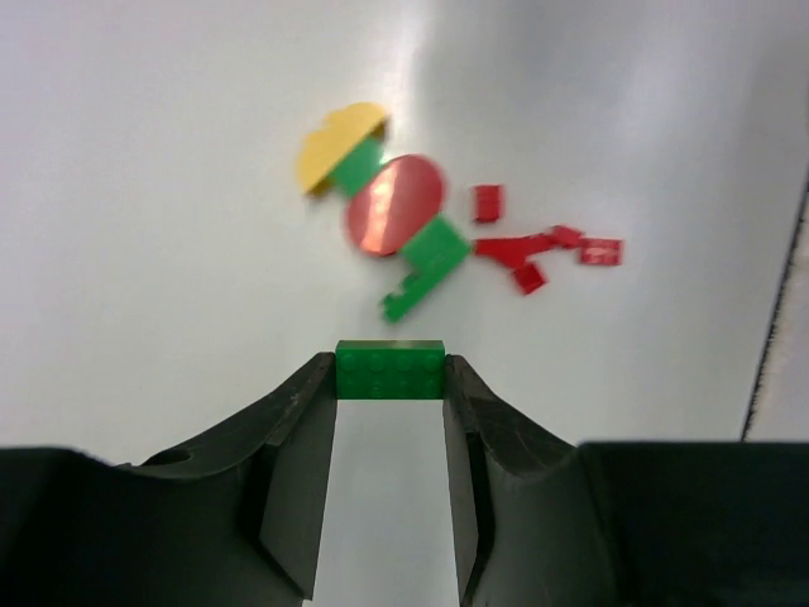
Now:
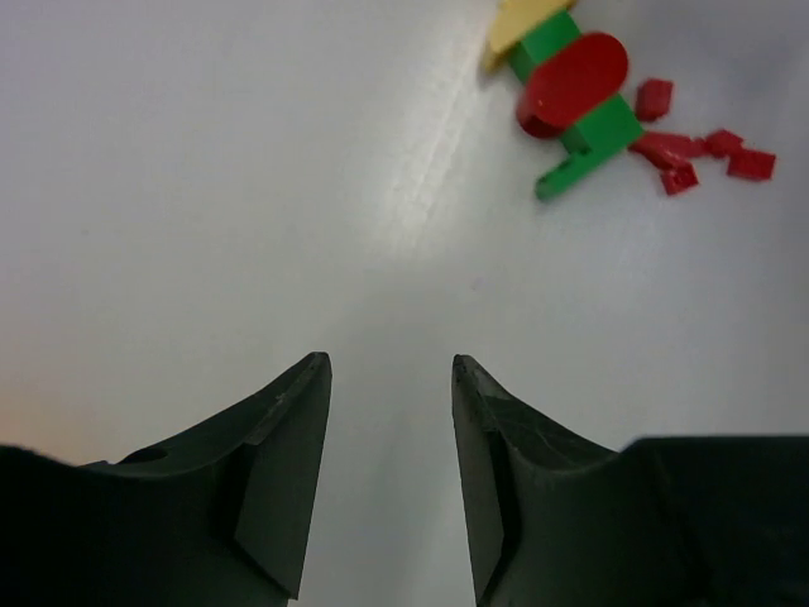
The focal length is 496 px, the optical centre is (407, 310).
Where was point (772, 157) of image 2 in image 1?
[619, 242]
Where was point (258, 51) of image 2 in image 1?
[78, 211]
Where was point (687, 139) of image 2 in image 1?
[527, 238]
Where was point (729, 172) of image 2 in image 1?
[580, 261]
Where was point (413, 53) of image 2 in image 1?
[237, 190]
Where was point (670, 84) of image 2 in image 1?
[499, 186]
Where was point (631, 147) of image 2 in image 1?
[476, 252]
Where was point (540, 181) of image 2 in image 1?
[386, 301]
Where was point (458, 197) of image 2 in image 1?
[305, 328]
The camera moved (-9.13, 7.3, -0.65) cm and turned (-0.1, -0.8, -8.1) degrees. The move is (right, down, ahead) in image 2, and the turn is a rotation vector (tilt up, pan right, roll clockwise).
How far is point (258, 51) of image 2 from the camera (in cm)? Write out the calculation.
Same point in image 1: (78, 211)
Lens distortion: small
Without the rotation = (78, 211) rotated by (0.1, 0.8, 8.1) degrees = (105, 166)
Disparity in x = 105 - 258 = -153 px
Pixels from centre = 105 - 407 = -302 px
Depth = (focal length * move right - pixels from centre * move ahead) / disparity = (496 * (-9.13) - (-302) * (-0.65)) / (-153) = (-4528.48 - 196.3) / (-153) = -4724.78 / (-153) = 30.9 cm
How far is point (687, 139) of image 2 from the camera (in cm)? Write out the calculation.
Same point in image 1: (527, 238)
Lens distortion: small
Without the rotation = (527, 238) rotated by (0.1, 0.8, 8.1) degrees = (543, 255)
Disparity in x = 543 - 687 = -144 px
Pixels from centre = 543 - 407 = 136 px
Depth = (focal length * move right - pixels from centre * move ahead) / disparity = (496 * (-9.13) - 136 * (-0.65)) / (-144) = (-4528.48 - (-88.4)) / (-144) = -4440.08 / (-144) = 30.8 cm
